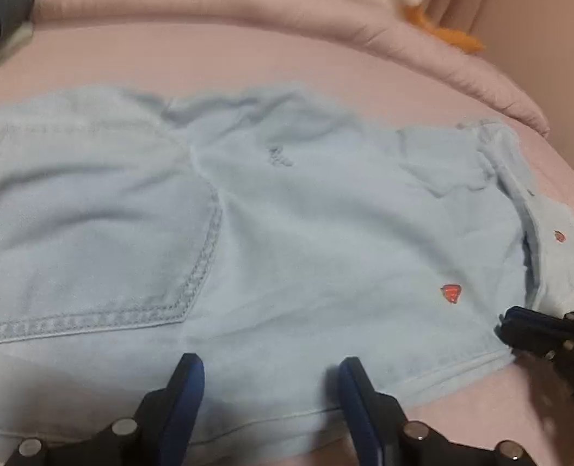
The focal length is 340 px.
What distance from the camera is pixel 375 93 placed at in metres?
0.356

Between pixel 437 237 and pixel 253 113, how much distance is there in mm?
134

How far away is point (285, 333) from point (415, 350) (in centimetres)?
6.0

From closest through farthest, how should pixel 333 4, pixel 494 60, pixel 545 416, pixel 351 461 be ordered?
pixel 351 461 < pixel 545 416 < pixel 333 4 < pixel 494 60

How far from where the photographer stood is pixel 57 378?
0.260 ft

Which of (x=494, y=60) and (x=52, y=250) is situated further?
(x=494, y=60)

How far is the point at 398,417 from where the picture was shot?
0.238 ft

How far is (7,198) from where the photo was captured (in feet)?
0.356

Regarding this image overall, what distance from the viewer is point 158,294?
0.361 ft

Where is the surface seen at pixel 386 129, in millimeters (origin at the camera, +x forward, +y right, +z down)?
(264, 83, -89)

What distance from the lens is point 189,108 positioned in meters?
0.186

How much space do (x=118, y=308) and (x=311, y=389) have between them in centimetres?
7.3

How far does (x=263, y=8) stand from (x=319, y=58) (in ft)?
0.476

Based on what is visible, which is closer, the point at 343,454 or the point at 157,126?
the point at 343,454

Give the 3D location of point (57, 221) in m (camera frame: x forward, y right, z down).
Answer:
(0.111, -0.091, -0.008)

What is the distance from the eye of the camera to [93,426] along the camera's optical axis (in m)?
0.075

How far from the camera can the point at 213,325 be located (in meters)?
0.112
